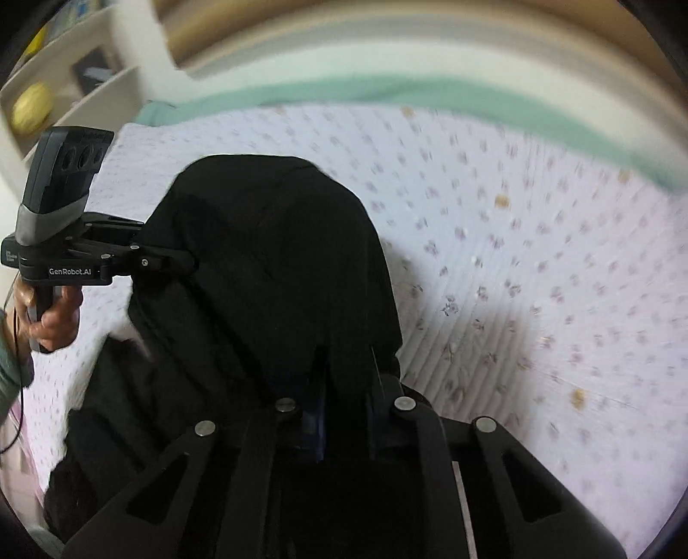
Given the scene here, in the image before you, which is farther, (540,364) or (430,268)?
(430,268)

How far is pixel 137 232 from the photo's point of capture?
0.20m

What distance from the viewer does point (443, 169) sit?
12.02 inches

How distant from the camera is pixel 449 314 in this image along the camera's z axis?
230mm

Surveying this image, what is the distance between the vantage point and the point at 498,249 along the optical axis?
0.24 meters

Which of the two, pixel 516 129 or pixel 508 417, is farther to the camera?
pixel 516 129

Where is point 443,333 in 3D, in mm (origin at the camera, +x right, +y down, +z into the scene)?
(90, 41, 224)

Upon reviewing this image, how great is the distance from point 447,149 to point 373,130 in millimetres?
135

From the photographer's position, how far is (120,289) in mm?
378

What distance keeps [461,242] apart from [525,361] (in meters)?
0.14

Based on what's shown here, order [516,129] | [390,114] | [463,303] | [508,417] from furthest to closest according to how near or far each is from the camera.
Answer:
[390,114] → [516,129] → [463,303] → [508,417]

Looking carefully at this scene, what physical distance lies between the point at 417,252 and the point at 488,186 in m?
0.14

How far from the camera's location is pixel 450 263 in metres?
0.25

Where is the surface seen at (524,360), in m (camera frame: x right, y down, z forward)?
(0.161, 0.065, 0.188)

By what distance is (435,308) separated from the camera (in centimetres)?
23.7

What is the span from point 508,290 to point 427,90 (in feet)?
1.32

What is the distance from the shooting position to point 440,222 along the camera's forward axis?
0.906ft
